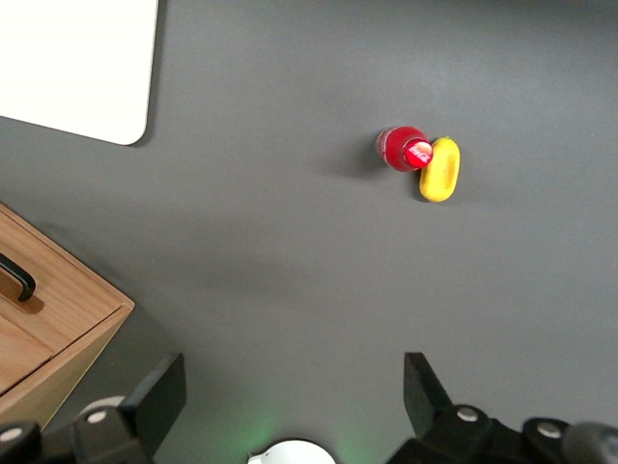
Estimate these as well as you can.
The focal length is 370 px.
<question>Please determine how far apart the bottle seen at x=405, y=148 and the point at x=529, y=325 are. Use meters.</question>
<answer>roughly 0.407 metres</answer>
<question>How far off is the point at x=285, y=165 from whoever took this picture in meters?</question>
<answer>roughly 0.537 metres</answer>
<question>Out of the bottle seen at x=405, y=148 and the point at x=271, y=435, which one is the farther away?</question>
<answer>the point at x=271, y=435</answer>
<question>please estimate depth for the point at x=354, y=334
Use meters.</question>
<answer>roughly 0.603 metres</answer>
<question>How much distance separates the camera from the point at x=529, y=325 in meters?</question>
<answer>roughly 0.583 metres</answer>
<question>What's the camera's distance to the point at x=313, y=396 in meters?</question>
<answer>roughly 0.638 metres</answer>
